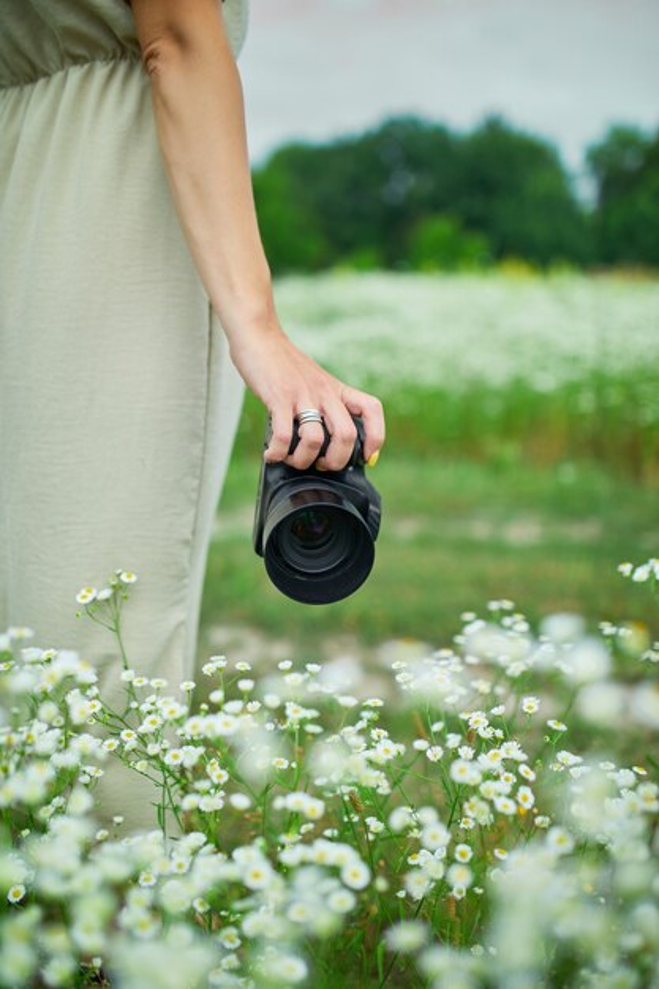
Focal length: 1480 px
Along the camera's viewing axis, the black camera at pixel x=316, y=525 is 1.13 meters out.
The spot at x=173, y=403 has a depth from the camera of 1.22 meters.
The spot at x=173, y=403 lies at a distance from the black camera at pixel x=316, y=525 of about 0.18 meters.
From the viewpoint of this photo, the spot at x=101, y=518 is 1.21 meters away.
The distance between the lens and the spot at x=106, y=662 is 1.23 meters.
